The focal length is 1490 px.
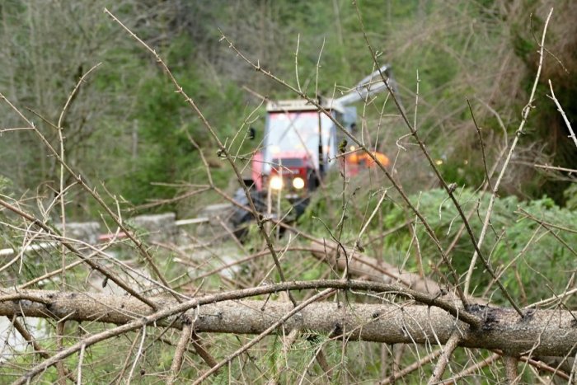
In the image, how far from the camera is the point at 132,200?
34.2m

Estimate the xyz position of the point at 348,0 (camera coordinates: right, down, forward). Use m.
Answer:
(2.09, -6.73, 52.22)

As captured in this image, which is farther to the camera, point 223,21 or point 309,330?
point 223,21

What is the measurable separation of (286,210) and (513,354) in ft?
30.3

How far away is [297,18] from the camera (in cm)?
6134

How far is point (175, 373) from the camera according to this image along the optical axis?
5098mm

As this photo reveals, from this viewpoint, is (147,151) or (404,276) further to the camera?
(147,151)

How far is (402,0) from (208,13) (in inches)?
388

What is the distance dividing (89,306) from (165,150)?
1273 inches

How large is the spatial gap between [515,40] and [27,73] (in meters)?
14.8

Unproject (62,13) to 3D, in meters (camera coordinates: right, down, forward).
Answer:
(-4.66, -3.68, 30.67)

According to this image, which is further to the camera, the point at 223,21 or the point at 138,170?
the point at 223,21

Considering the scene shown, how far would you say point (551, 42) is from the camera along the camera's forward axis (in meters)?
17.1

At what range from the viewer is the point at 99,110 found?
32219 mm

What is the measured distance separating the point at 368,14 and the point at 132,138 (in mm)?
14797

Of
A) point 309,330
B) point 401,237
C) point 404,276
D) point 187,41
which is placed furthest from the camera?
point 187,41

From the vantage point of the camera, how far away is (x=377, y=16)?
173 feet

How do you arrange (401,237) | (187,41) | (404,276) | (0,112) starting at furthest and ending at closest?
(187,41)
(0,112)
(401,237)
(404,276)

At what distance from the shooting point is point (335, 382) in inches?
218

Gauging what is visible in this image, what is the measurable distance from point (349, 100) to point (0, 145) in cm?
861

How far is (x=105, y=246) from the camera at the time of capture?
7277 mm

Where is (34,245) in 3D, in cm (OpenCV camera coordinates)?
(-136, 28, 796)

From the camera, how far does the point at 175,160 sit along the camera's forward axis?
38.6 meters
